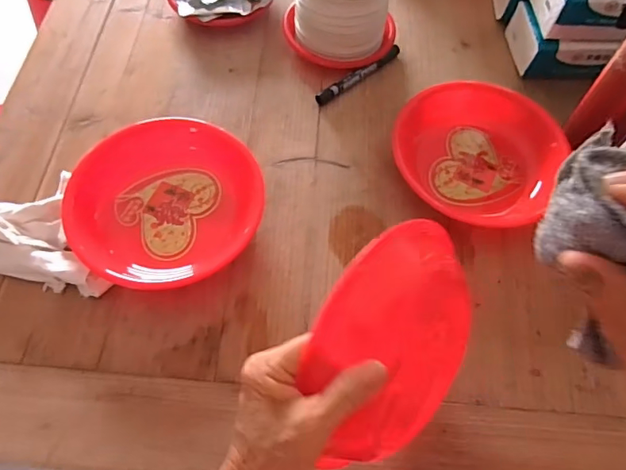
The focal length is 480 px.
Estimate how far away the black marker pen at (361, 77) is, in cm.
60.5
